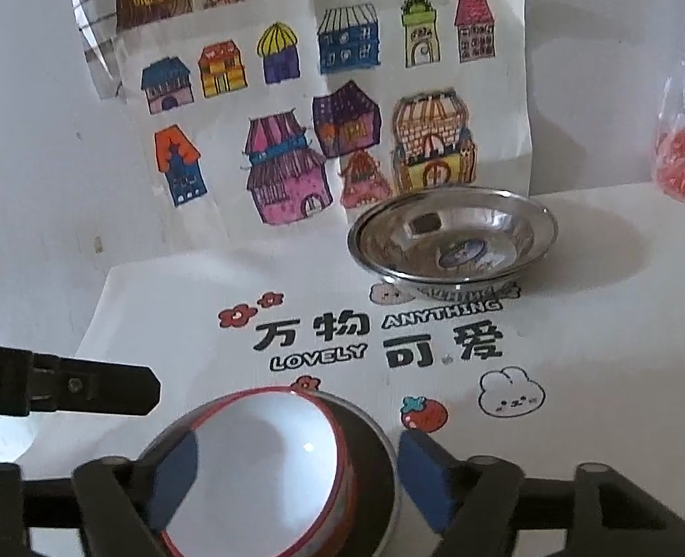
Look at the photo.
Where along the depth axis is the spot at [164, 377], counting from the camera? -> approx. 0.346 m
depth of the printed white cloth @ [632, 401] -> approx. 0.255 m
Is the dark plate @ [370, 496] less than 0.4 m out from the lens? (Y/N) -> Y
What is the distance between the camera and the spot at [195, 107]? -> approx. 0.433 m
What's farther from the viewpoint: the red-rimmed bowl @ [264, 476] or the spot at [239, 97]? -> the spot at [239, 97]
Say how much deeper the spot at [100, 226] sits than the spot at [9, 483]. -> approx. 0.419 m
0.8 m — is the spot at [181, 51] closer than that to the camera? (Y/N) -> Y
